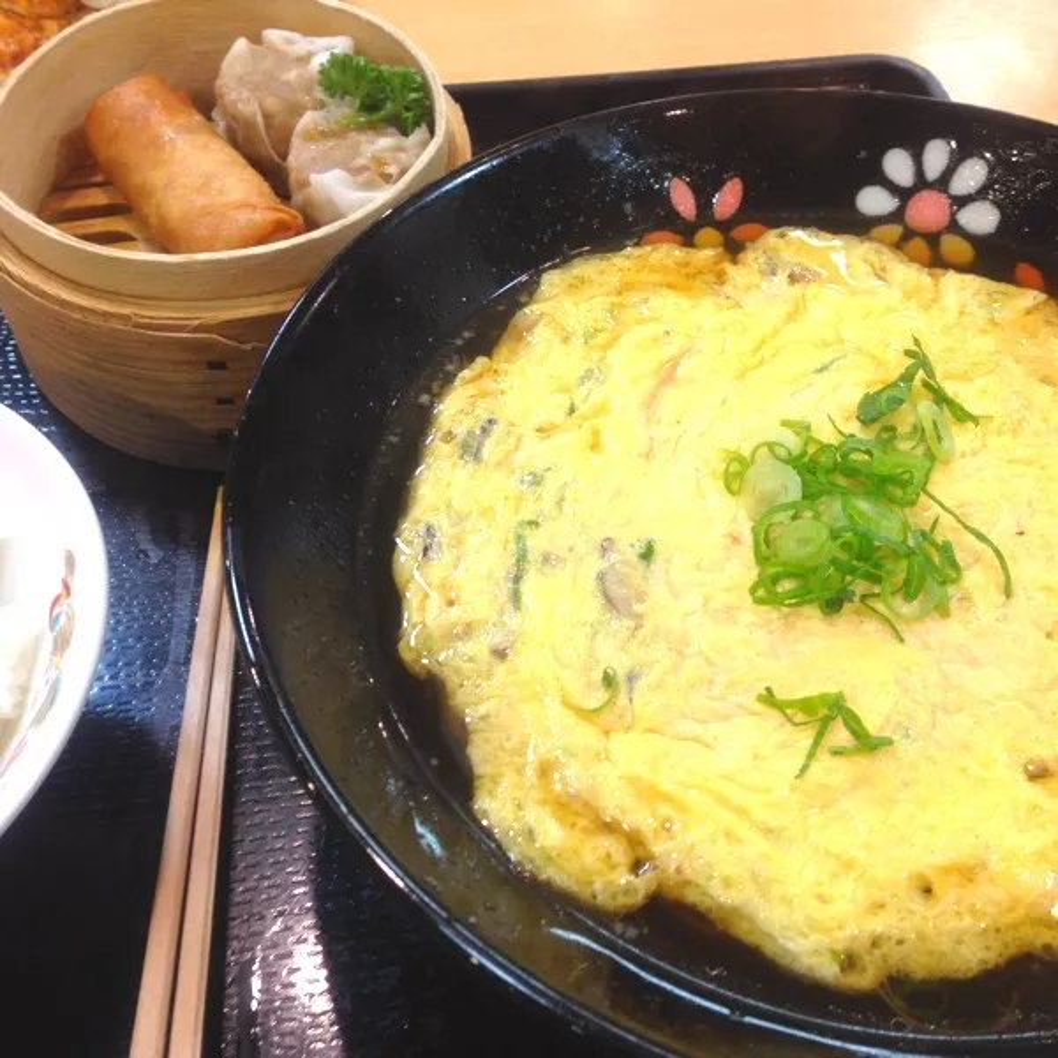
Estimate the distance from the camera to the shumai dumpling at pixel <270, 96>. 48.0 centimeters
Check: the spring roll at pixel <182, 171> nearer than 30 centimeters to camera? No
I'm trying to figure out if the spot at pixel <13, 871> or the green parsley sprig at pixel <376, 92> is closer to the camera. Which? The spot at pixel <13, 871>
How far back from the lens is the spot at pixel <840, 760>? 36.0 centimeters
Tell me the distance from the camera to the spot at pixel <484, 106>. 56.3 centimeters
